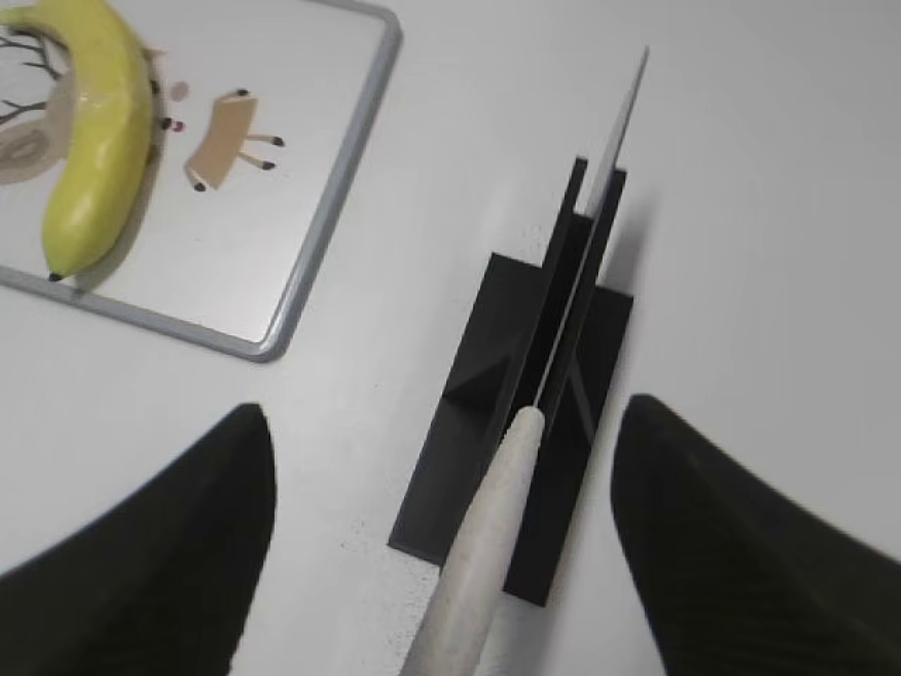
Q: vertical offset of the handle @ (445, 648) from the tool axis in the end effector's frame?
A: 0.084 metres down.
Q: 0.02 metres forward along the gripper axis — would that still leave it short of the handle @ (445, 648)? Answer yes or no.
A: Yes.
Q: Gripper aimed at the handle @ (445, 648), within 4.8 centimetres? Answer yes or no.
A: No.
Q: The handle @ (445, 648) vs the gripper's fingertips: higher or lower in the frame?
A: Lower.
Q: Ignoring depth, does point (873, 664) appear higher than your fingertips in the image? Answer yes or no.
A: No.
